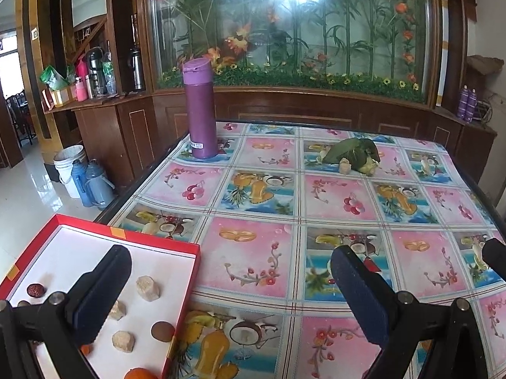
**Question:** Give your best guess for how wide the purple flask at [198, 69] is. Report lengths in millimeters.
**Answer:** 59

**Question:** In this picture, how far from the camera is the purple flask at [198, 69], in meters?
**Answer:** 0.443

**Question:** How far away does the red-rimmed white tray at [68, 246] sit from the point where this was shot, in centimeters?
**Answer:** 29.7

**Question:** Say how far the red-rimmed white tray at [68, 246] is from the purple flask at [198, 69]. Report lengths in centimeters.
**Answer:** 40.0

